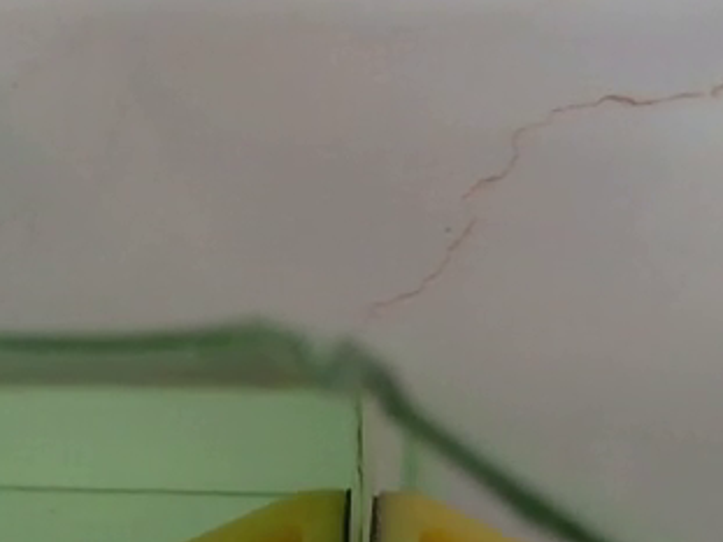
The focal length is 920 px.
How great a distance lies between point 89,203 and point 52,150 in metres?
0.020

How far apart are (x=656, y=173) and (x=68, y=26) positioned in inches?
6.32

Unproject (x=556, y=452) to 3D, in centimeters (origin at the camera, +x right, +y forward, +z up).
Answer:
(4.0, 19.2, -3.7)

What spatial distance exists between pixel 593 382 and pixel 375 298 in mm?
51

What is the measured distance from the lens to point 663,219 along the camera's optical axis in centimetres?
21.1

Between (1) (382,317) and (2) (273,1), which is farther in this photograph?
(2) (273,1)

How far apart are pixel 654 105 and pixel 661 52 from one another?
0.054ft

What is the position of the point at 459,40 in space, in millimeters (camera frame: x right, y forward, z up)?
(25, 235, 60)

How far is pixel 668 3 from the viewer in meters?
0.235

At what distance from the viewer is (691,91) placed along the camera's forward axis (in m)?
0.224

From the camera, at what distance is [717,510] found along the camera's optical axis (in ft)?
0.607

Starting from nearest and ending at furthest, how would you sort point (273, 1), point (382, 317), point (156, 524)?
point (156, 524), point (382, 317), point (273, 1)

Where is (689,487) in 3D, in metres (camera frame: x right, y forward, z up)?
(0.066, 0.187, -0.043)

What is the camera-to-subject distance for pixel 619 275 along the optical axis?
0.206m

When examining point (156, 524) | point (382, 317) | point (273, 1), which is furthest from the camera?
point (273, 1)

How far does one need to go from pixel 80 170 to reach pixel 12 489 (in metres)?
0.080

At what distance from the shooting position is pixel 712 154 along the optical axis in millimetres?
216

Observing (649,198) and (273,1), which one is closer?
(649,198)

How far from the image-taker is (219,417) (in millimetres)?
176

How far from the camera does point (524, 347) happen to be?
20.2 cm

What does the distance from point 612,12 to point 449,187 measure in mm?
67

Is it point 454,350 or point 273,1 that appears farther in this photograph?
point 273,1

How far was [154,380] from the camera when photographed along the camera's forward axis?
20.4 cm
